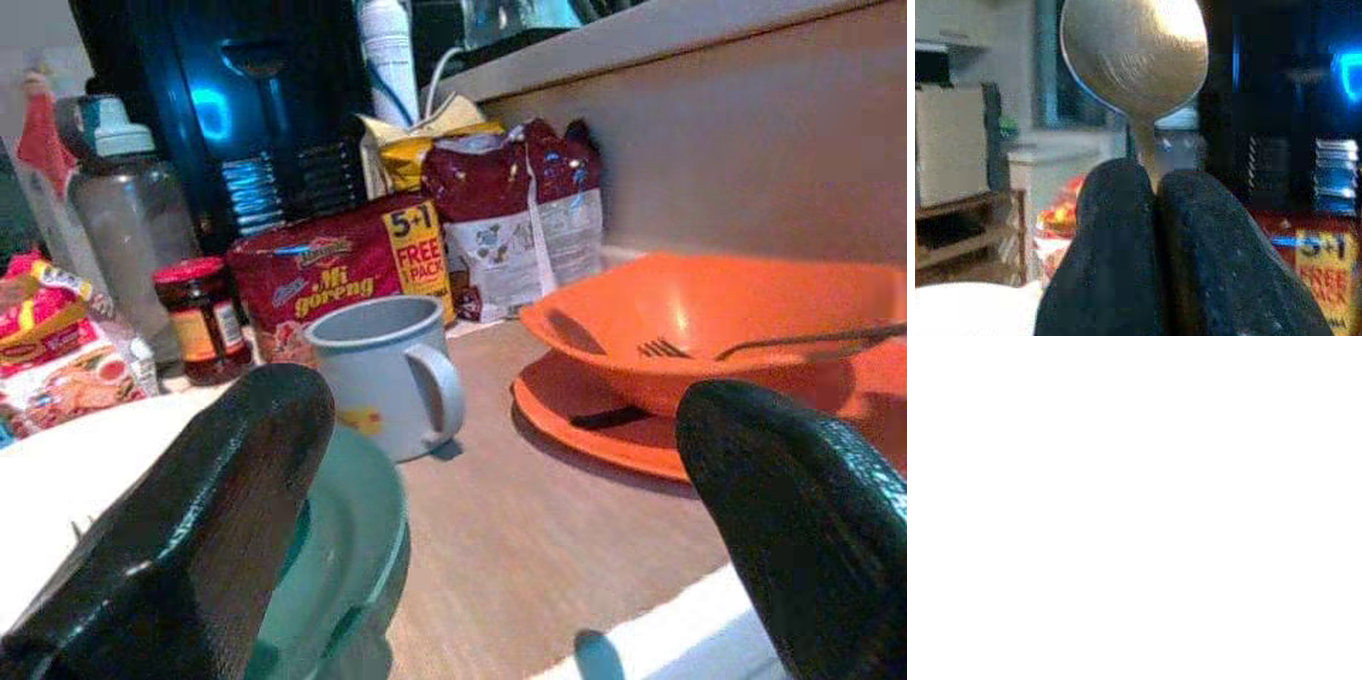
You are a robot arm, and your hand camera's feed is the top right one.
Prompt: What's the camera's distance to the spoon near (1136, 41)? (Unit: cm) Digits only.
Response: 12.5

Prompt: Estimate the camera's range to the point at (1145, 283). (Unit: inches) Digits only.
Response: 2.5

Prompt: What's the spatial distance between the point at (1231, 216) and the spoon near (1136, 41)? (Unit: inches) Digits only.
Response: 2.6

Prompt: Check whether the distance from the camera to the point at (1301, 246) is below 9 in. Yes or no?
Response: No.

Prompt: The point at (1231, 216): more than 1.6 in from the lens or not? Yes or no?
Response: Yes.

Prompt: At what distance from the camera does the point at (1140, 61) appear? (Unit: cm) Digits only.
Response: 12.4

